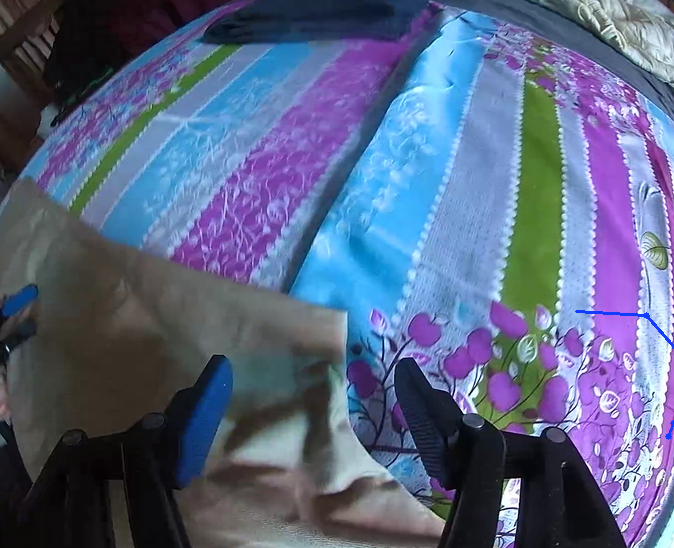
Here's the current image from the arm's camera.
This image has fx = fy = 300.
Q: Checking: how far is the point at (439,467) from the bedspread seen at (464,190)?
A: 185 mm.
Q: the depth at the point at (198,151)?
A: 253 mm.
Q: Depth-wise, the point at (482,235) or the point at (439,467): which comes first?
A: The point at (439,467).
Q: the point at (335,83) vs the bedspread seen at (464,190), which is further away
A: The point at (335,83).
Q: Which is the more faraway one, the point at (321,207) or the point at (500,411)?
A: The point at (321,207).
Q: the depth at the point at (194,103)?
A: 294 mm.
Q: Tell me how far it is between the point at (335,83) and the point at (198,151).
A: 158 mm.
